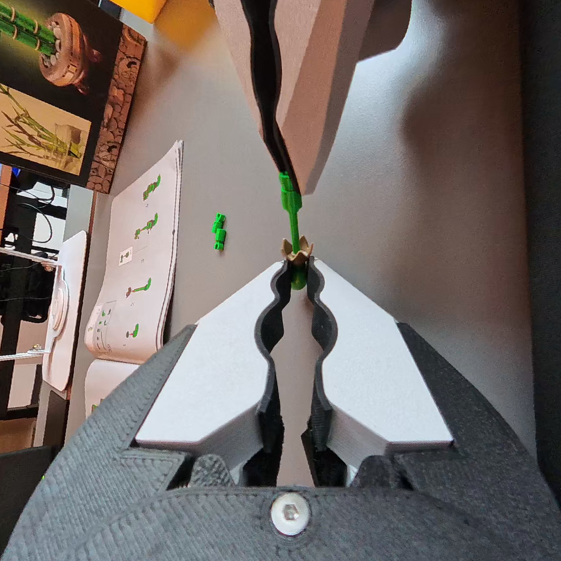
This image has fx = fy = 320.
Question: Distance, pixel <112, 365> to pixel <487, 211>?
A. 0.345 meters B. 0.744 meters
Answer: A.

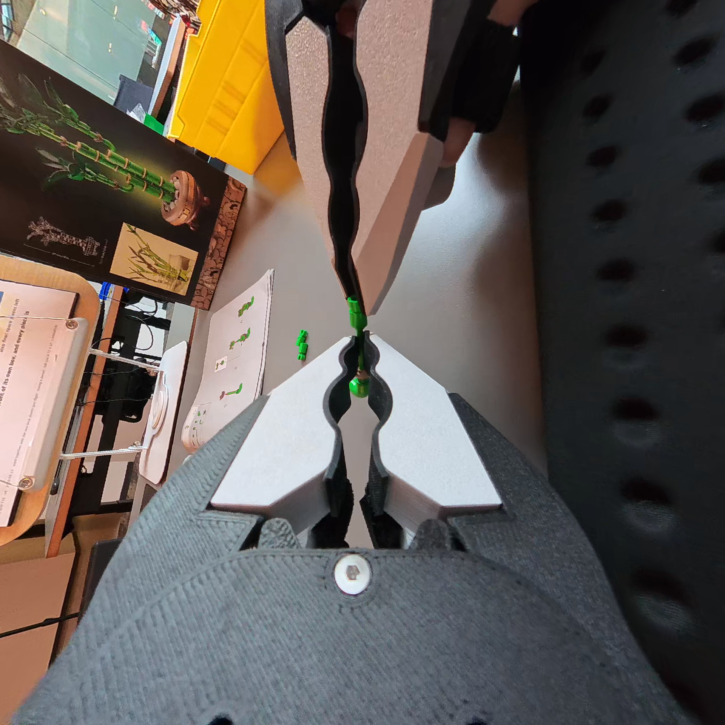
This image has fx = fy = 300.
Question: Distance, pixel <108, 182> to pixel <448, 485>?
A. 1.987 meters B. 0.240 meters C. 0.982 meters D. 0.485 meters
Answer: D.

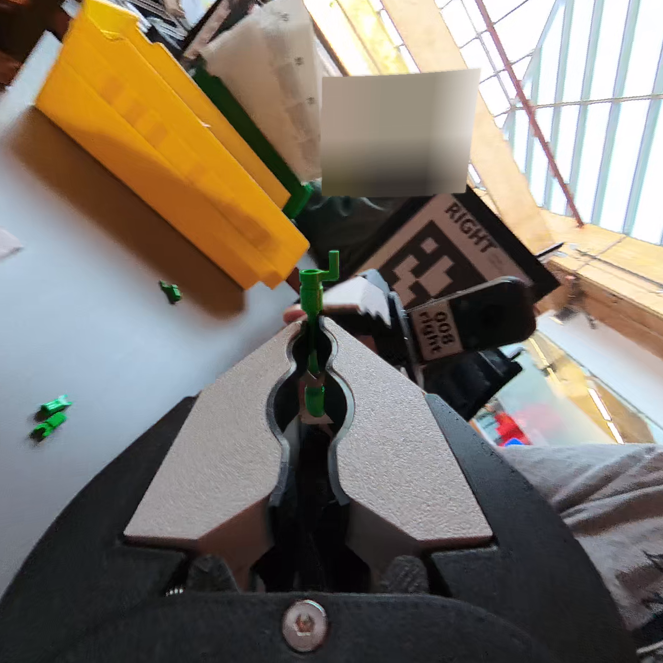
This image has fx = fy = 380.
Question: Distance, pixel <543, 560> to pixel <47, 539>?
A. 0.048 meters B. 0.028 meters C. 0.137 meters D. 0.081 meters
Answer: D.

